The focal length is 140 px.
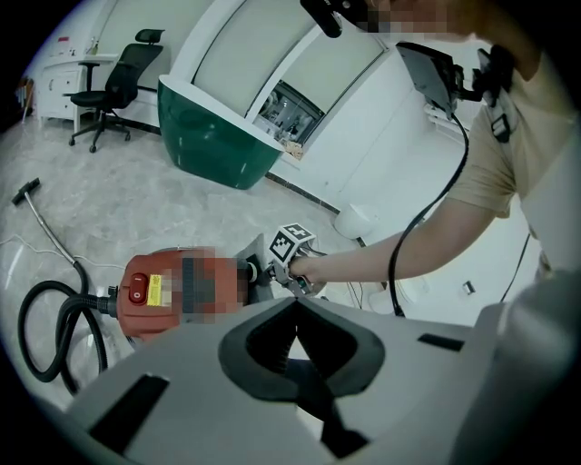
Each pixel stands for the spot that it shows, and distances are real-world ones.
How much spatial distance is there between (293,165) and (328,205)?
3.266ft

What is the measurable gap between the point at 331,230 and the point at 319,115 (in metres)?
1.602

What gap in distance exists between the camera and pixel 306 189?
83.03 inches

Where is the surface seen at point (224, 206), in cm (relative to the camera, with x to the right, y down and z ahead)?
(-54.1, -19.9, 100.9)

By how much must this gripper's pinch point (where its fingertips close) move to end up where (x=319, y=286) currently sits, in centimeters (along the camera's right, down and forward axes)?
(4.9, 6.9, 18.2)

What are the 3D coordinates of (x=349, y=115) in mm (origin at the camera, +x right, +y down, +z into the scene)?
(706, -1479, 1374)

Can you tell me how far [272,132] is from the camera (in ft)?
5.139

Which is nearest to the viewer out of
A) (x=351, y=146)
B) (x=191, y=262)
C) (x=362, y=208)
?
(x=191, y=262)

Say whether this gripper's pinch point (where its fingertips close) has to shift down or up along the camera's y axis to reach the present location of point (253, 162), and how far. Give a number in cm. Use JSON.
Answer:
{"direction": "up", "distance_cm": 63.0}

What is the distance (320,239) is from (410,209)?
156.3cm

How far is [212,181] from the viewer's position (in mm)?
1095

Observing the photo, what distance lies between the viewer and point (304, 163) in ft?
5.884

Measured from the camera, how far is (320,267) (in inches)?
10.88

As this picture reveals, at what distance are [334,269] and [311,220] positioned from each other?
5.029 feet

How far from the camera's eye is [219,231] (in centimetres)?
84.2

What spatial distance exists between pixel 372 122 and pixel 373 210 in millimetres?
1352

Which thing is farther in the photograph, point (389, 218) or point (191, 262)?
point (389, 218)

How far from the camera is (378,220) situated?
1.975m

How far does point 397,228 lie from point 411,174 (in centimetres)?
95.0

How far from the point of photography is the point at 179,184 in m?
0.843

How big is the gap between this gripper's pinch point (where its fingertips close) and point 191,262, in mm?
248

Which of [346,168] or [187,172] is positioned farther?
[346,168]

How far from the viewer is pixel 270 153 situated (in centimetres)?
102.8

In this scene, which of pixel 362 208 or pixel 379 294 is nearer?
pixel 379 294

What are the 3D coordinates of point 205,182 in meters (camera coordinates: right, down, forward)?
(-0.759, -0.431, 1.036)

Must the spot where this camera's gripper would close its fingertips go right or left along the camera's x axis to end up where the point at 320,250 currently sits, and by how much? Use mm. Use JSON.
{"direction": "right", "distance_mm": 273}

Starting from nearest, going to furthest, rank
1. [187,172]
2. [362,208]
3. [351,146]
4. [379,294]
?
[187,172]
[379,294]
[351,146]
[362,208]
